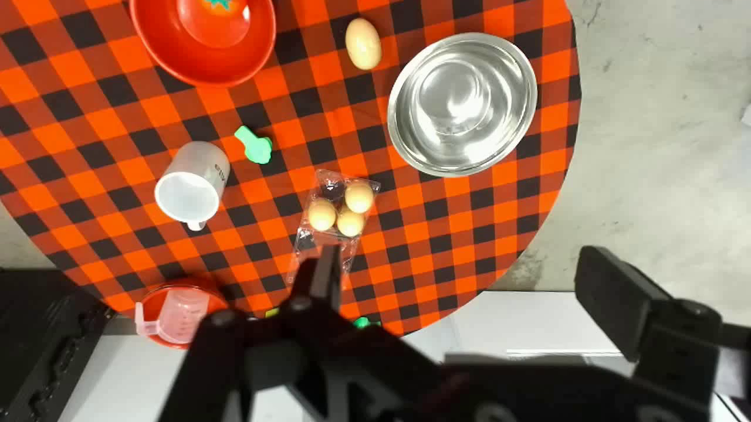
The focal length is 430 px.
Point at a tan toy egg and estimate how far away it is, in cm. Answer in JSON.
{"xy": [358, 194], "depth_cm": 66.9}
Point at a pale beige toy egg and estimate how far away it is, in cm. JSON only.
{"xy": [361, 37], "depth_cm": 54.6}
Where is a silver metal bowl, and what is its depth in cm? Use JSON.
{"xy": [462, 100], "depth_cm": 64.4}
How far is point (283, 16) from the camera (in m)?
0.56
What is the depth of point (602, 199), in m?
1.76
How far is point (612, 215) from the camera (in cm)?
181.8
